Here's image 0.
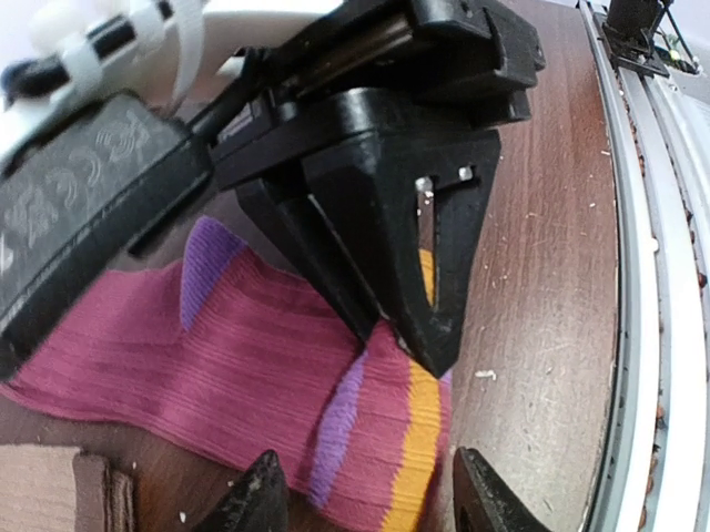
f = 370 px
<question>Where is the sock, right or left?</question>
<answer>left</answer>
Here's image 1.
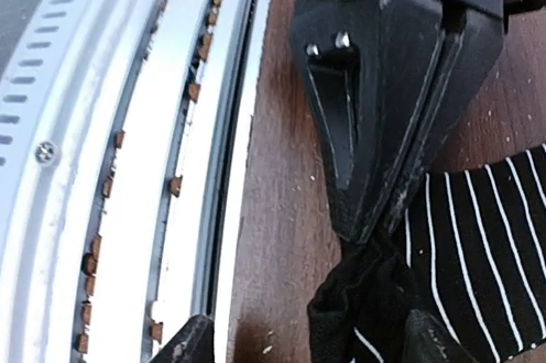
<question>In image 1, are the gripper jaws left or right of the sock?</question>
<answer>left</answer>
